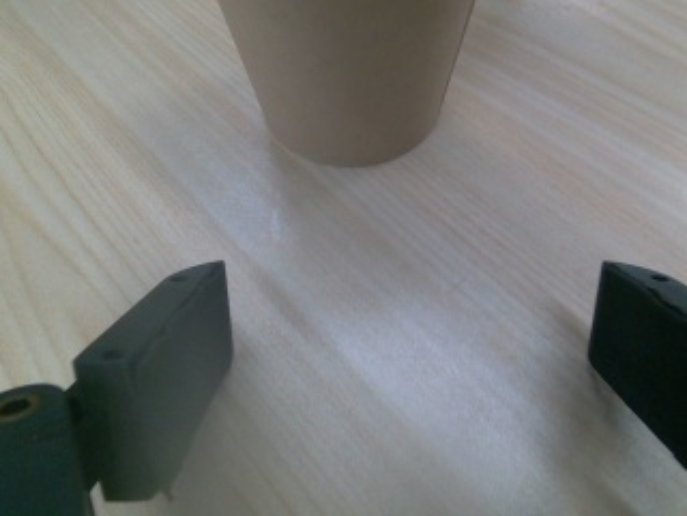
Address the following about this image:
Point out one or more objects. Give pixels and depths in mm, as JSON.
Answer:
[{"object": "cup", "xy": [348, 74], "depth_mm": 99}]

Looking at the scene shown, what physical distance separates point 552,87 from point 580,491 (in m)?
0.12

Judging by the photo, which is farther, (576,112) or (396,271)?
(576,112)

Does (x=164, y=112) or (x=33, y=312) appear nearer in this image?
(x=33, y=312)

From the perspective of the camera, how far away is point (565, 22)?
0.519 feet

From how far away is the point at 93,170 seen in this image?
0.445 ft

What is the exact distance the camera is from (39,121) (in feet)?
0.48

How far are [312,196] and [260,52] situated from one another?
3.9cm

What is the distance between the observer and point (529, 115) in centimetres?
13.8

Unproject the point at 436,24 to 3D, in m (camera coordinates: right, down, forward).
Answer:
(0.019, -0.048, 0.094)

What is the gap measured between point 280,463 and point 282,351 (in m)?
0.02

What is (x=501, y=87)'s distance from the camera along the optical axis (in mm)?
144

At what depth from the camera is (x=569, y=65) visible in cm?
14.8

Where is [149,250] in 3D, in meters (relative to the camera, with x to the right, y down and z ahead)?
(-0.050, -0.002, 0.122)

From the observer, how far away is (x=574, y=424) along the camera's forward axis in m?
0.10

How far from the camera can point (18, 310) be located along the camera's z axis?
11.6 cm

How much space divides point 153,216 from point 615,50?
155 mm

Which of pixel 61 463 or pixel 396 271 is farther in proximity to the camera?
pixel 396 271
